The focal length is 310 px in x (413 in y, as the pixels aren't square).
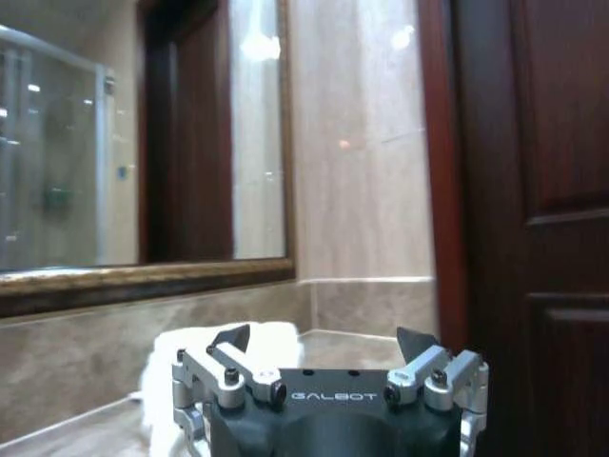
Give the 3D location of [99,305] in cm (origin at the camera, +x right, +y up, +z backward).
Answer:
(-34.2, -8.9, -51.4)

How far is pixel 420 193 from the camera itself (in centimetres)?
80.3

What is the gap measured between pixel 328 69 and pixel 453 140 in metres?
0.441

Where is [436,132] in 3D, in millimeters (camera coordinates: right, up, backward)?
(315, 183, -752)

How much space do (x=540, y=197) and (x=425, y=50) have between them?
0.378 meters

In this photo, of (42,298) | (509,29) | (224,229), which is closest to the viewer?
(42,298)

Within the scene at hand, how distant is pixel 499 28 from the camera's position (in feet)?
2.559

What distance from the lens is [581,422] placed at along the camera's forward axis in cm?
67.5

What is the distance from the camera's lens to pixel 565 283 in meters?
0.693

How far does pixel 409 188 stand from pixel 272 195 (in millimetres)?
482

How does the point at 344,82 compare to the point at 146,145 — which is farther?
the point at 146,145

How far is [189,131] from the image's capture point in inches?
60.20

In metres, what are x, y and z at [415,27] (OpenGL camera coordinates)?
(0.293, 0.416, -0.833)

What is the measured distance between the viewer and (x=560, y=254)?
27.50 inches

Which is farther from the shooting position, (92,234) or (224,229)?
(92,234)

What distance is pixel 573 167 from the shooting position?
68.9 centimetres

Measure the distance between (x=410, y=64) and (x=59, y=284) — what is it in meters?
0.848

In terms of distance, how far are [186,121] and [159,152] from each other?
22.4cm

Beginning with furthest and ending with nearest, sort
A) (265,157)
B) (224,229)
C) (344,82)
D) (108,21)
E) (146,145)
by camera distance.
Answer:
(108,21), (146,145), (224,229), (265,157), (344,82)

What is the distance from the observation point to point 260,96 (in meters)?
1.152

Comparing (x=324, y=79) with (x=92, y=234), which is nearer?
(x=324, y=79)

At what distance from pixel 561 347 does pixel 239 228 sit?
98.6 centimetres

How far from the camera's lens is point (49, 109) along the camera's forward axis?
1.654m
